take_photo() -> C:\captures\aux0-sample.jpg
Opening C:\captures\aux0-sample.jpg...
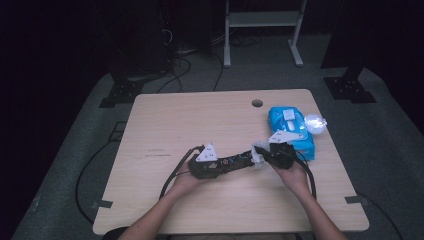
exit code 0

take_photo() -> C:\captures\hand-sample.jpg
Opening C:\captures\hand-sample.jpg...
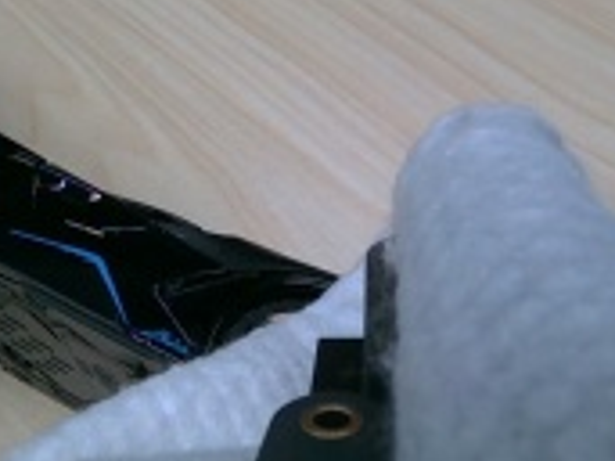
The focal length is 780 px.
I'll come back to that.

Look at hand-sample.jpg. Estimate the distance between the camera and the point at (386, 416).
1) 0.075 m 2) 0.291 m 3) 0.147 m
1
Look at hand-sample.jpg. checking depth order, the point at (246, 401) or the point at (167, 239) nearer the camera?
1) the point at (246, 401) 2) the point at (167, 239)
1
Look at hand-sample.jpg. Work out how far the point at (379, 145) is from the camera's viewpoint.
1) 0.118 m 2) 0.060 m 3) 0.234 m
3
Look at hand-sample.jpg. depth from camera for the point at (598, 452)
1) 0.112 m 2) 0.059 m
2
